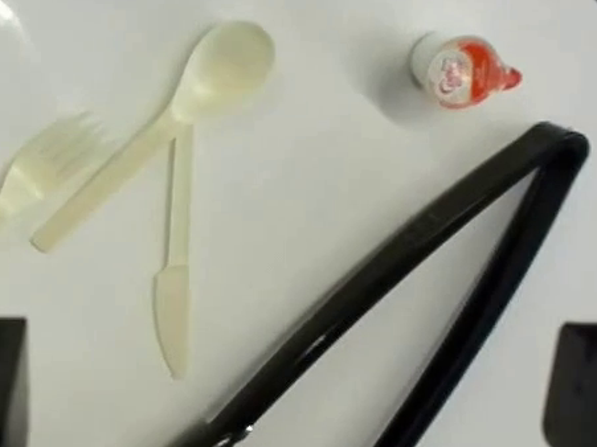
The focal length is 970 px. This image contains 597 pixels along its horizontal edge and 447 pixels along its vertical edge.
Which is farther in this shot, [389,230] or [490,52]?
[389,230]

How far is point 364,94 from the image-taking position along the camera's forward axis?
1.586 feet

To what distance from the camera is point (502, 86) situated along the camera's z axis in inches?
18.74

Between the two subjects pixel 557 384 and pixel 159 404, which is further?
pixel 159 404

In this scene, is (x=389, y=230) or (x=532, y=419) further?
(x=532, y=419)

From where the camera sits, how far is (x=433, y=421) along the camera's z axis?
0.567 metres

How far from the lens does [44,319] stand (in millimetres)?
465

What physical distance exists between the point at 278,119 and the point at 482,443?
237 mm

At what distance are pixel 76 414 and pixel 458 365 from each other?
8.04 inches

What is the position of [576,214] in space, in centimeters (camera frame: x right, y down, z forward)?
(14.1, -0.4, 55.0)

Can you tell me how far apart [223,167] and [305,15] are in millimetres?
79

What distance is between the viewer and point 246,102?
1.521 feet

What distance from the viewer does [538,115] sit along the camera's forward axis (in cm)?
52.0

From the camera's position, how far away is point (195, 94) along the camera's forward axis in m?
0.451

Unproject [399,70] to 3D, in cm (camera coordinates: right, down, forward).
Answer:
(4.6, -7.3, 48.5)

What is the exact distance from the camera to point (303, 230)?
498 mm

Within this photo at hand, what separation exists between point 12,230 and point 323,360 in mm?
183
